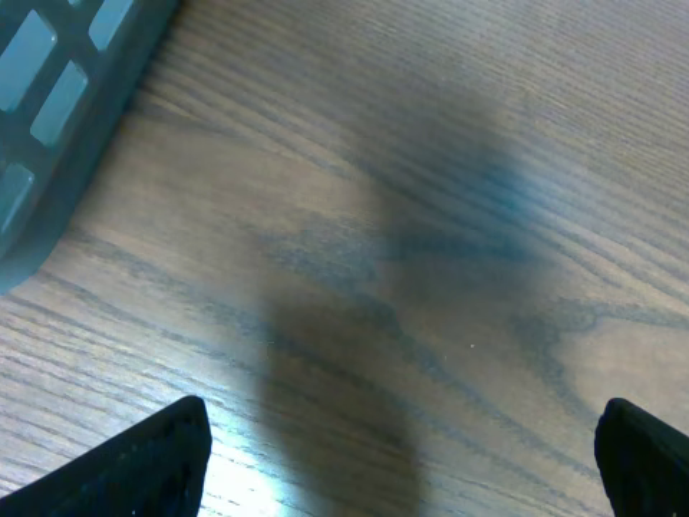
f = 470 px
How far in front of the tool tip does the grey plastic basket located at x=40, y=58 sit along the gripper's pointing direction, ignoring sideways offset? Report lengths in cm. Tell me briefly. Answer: 7.3 cm ahead.
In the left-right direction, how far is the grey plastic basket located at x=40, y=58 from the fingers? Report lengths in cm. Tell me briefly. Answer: Approximately 10.2 cm to the left.
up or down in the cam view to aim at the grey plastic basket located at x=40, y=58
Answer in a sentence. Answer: Head up to aim at the grey plastic basket located at x=40, y=58.
